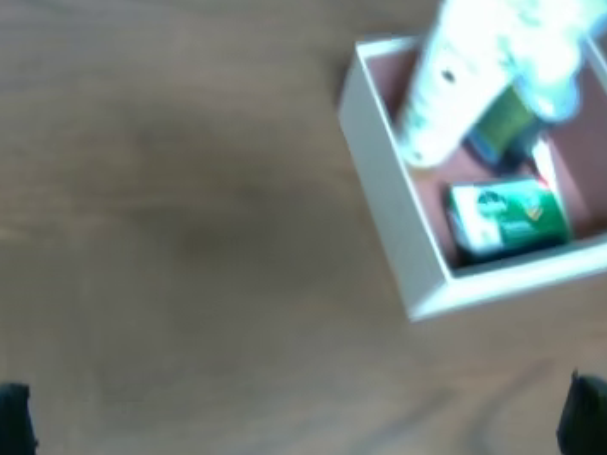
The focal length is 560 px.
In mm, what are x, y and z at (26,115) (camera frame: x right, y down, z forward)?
(-236, -95, 460)

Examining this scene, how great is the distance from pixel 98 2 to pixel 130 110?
0.130 meters

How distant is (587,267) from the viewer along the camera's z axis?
427mm

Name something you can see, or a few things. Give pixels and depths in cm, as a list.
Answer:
- container (390, 230): 42.1 cm

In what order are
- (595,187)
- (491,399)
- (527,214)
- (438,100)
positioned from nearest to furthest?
(438,100)
(491,399)
(527,214)
(595,187)

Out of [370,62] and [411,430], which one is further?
[370,62]

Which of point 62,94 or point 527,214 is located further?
point 62,94

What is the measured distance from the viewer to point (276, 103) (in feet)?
1.617

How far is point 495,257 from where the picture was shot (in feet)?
1.425

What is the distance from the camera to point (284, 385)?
39.7 cm

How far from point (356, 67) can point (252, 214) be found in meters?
0.140

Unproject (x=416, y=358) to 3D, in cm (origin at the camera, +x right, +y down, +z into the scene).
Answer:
(8.3, 9.6, 41.5)

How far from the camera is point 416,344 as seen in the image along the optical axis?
42.0 centimetres

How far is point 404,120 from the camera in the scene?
1.380ft

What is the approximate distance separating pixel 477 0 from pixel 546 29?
0.042 meters

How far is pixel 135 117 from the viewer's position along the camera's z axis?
47.1 cm

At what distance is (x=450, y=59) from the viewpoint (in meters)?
0.353
